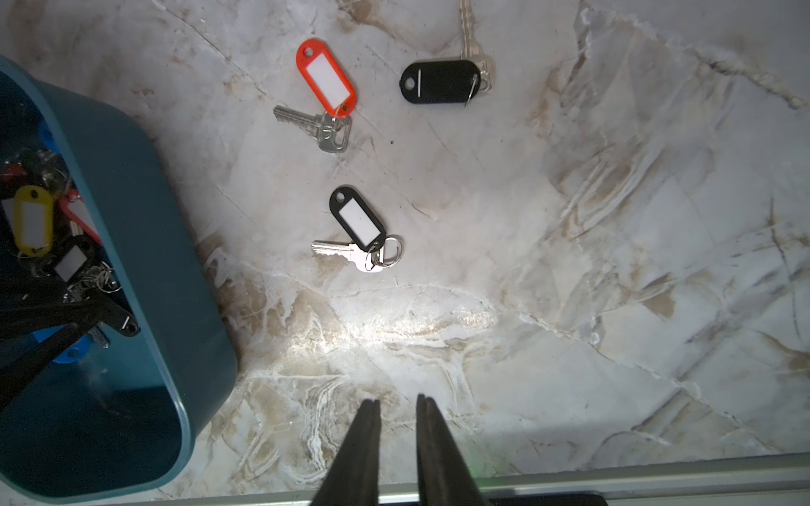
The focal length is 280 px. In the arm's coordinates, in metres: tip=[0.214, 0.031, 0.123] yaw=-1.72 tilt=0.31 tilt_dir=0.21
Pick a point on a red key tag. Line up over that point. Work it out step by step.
Red key tag: pixel (319, 67)
Going straight down, the gripper lands at: (418, 297)
Gap right in the image ≈ -0.065 m
Gap up in the image ≈ 0.142 m
Image right, in the arm's axes = (cos(yaw), sin(yaw)) = (cos(-1.72), sin(-1.72)) = (-0.149, -0.989)
Image up, in the arm's axes = (-sin(yaw), cos(yaw)) = (0.989, -0.149)
Move = gap right · image right + gap up · image up = -0.065 · (-0.149, -0.989) + 0.142 · (0.989, -0.149) = (0.150, 0.043) m
Target = tip + move = (0.214, 0.031) + (0.150, 0.043) = (0.364, 0.074) m
Length of the move = √(0.150² + 0.043²) = 0.156 m
Lined up before the move (within 0.02 m)? 0.156 ≥ 0.02, so no
